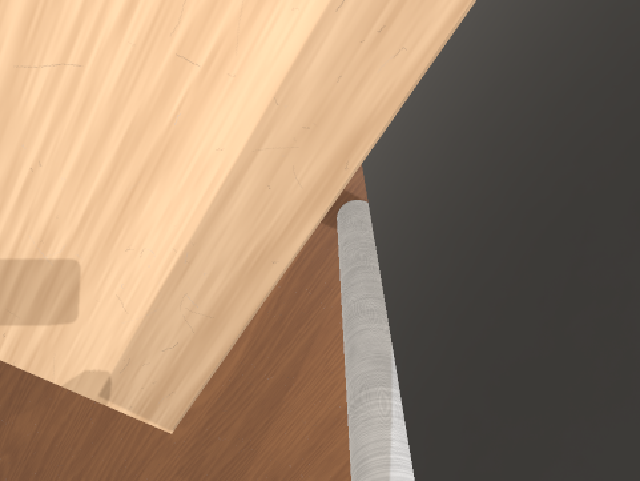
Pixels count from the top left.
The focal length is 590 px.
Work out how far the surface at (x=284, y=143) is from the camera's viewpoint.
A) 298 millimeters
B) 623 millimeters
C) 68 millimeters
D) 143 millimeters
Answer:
A
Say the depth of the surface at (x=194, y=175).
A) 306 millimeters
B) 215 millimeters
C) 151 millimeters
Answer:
A
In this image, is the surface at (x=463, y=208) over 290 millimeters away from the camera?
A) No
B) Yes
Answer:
B
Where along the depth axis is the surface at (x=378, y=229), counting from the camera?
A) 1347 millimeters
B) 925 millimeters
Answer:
B
